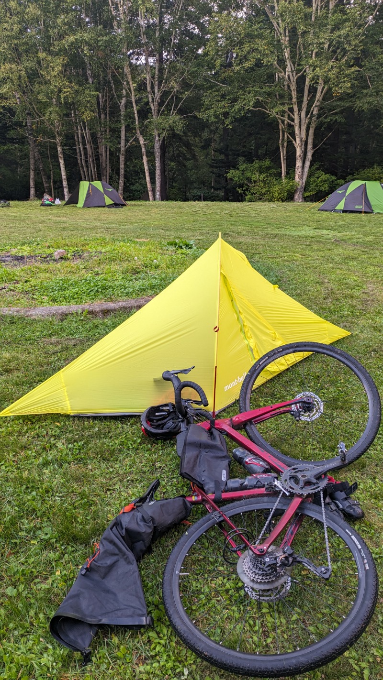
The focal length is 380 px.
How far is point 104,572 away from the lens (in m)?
1.87

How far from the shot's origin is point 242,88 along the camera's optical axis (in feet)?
72.6

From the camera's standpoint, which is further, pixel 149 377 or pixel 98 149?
pixel 98 149

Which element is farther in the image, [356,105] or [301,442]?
[356,105]

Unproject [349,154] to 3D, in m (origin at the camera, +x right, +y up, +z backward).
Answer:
(11.40, 13.41, -27.73)

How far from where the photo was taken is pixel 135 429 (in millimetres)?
3094

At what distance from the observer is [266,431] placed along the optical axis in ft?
10.0

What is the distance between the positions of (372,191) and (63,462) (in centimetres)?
1649

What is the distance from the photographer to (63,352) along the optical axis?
430 centimetres

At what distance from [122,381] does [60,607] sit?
1730 millimetres

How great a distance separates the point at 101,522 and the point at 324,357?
2.76 meters

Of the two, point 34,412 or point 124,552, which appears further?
point 34,412

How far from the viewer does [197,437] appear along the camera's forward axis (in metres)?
2.49

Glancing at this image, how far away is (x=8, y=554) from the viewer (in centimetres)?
213

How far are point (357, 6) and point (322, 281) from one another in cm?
1810

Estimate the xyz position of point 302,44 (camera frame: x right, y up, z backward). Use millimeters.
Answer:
(5362, 14301, -18562)

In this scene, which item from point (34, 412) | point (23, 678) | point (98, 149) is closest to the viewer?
point (23, 678)

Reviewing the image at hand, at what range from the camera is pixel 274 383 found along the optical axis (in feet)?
12.0

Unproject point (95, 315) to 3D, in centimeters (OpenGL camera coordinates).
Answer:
(-130, 34, -522)

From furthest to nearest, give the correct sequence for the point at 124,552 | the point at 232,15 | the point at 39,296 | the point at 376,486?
the point at 232,15, the point at 39,296, the point at 376,486, the point at 124,552

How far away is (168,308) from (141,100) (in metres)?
29.5

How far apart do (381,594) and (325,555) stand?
29 cm

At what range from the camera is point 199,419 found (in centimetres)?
305
